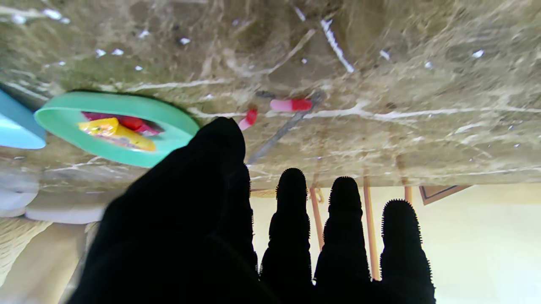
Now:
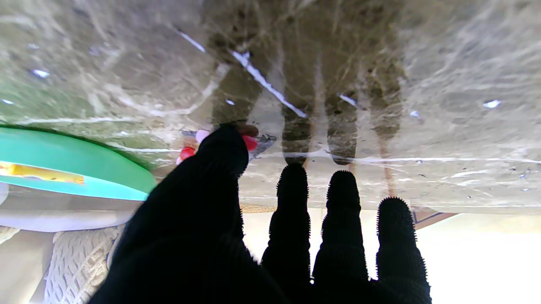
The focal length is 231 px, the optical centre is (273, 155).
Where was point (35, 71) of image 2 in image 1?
[182, 39]
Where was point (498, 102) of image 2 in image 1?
[482, 52]
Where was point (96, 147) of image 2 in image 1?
[179, 114]
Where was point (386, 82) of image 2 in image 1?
[411, 39]
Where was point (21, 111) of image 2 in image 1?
[142, 77]
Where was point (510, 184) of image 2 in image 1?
[503, 138]
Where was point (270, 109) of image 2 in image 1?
[329, 65]
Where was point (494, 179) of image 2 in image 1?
[489, 133]
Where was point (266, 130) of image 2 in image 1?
[320, 87]
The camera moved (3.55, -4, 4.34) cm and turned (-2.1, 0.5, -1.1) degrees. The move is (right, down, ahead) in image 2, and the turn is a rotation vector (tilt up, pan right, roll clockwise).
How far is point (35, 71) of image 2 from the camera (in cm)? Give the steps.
Match in image 1: (182, 39)
Lens distortion: too large to triangulate
Depth by eye: about 8.2 cm
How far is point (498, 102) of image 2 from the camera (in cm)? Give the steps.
Match in image 1: (482, 52)
Lens distortion: small
Without the rotation = (482, 52) rotated by (2.1, -0.5, 1.1) degrees = (484, 47)
Disparity in y = 47 - 102 = -55 px
Pixels from centre = 47 - 155 = -108 px
Depth = (focal length * move down - pixels from centre * move ahead) / disparity = (231 * (-4) - (-108) * 4.34) / (-55) = (-924 - (-468.72)) / (-55) = -455.28 / (-55) = 8.3 cm
